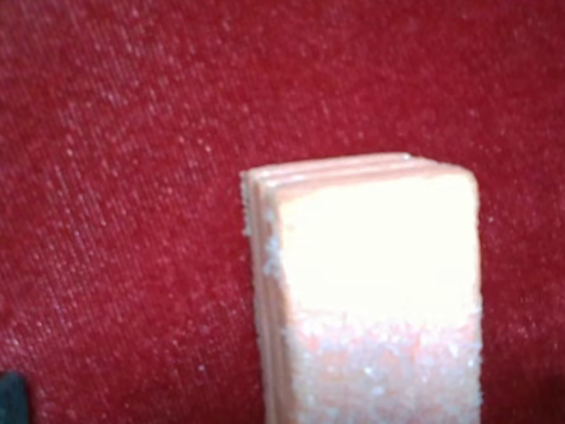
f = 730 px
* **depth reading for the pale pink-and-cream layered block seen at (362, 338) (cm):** 10
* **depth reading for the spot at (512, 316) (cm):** 13
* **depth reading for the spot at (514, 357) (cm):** 13
